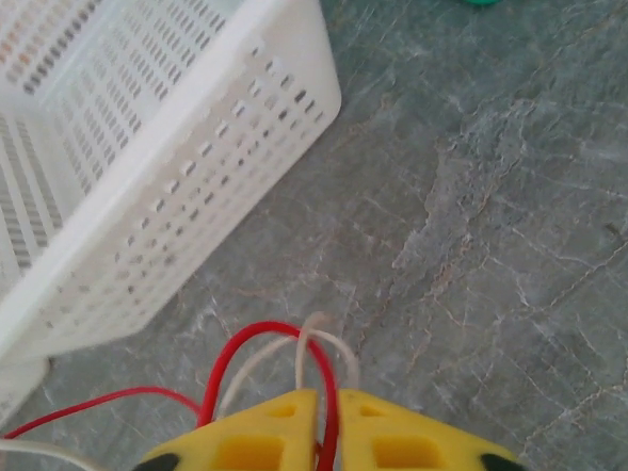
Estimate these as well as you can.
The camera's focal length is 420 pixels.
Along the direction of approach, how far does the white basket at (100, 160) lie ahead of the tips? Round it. ~25 cm
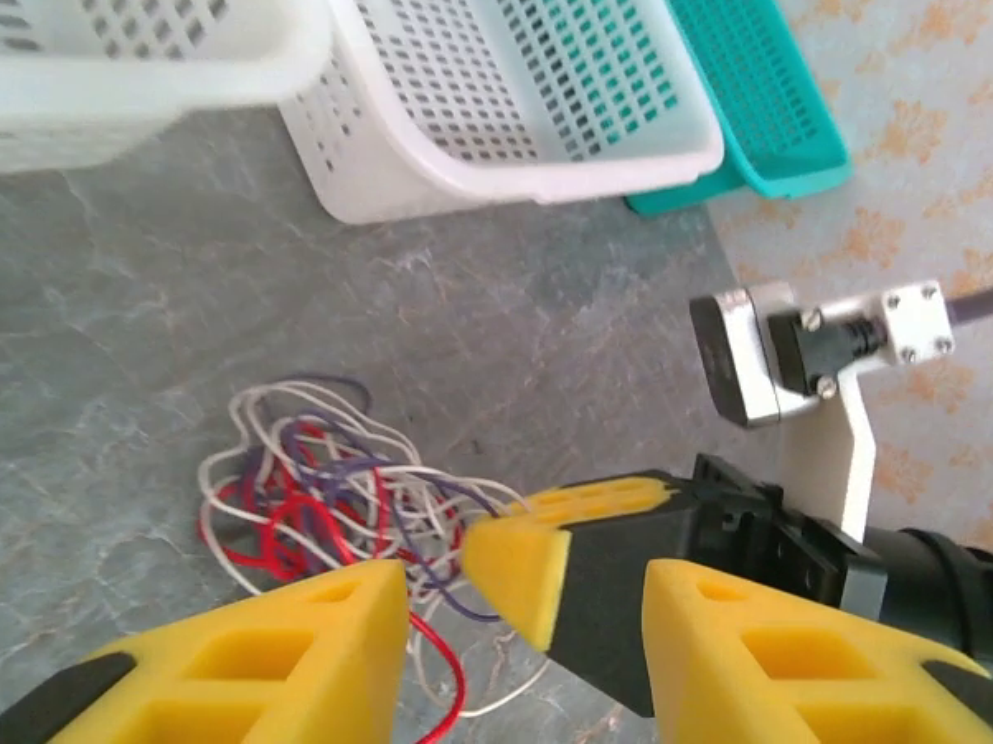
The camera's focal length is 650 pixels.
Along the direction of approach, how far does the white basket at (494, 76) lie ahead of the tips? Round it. ~40 cm
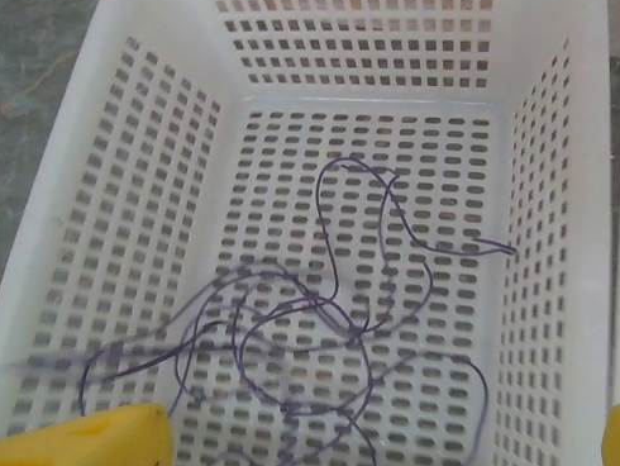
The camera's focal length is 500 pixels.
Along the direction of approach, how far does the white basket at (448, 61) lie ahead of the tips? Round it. ~26 cm
